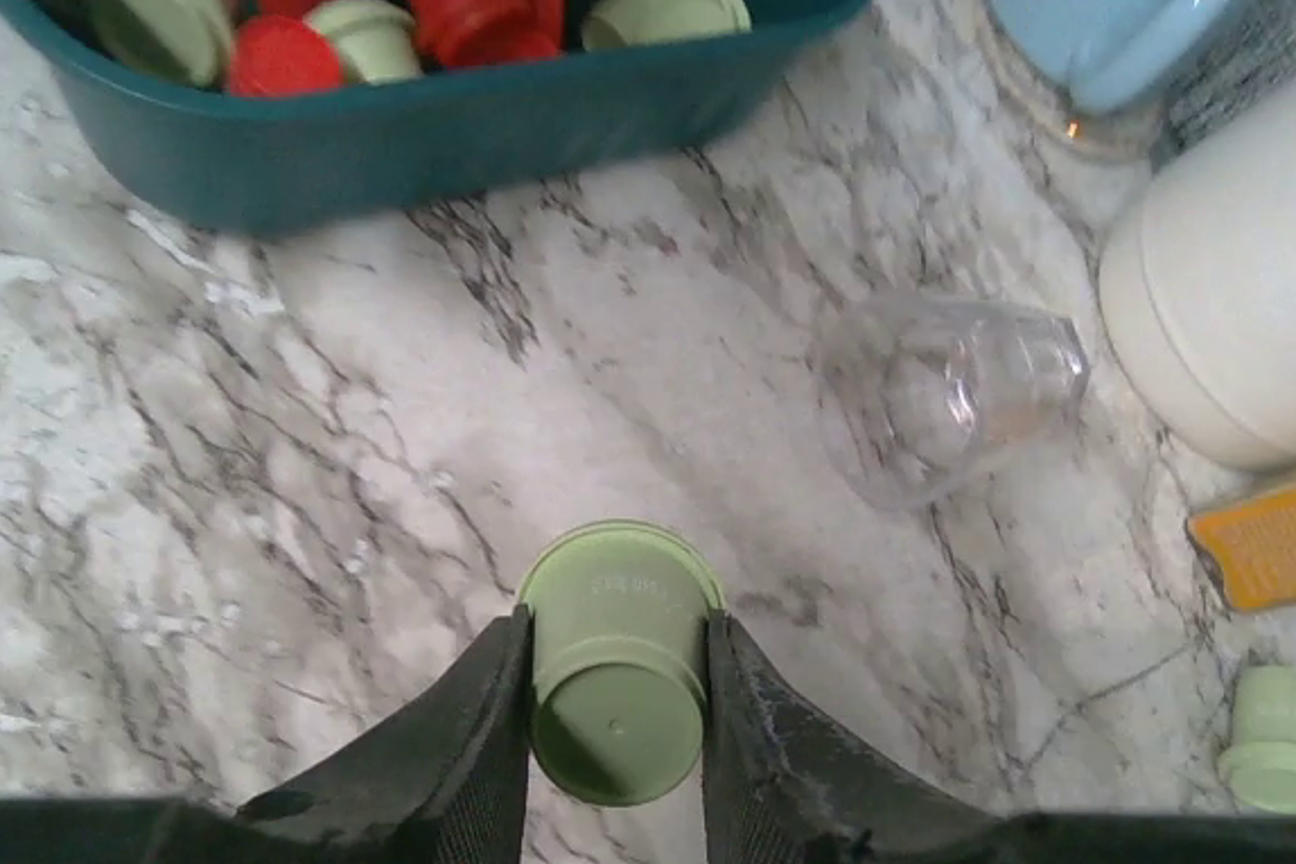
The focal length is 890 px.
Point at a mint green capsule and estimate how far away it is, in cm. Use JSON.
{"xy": [622, 682], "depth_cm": 11.9}
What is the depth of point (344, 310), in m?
0.253
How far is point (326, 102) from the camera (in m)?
0.190
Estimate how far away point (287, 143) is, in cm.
19.6
